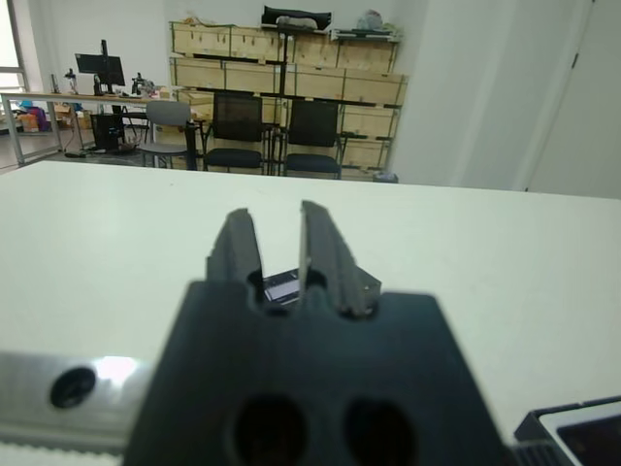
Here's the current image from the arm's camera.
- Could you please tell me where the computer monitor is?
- On the desk at the back left.
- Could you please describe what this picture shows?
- A dark two-fingered gripper is held over a white table in a room with chairs, a desk and stacked wooden boxes in the background.
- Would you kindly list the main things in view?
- A gripper, a white table, a metal bar, small dark objects, chairs, a desk, a monitor and wooden boxes on a rack.
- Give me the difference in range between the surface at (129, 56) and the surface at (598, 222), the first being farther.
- It's 2289 millimeters farther away.
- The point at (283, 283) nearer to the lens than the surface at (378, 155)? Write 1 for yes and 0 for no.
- 1
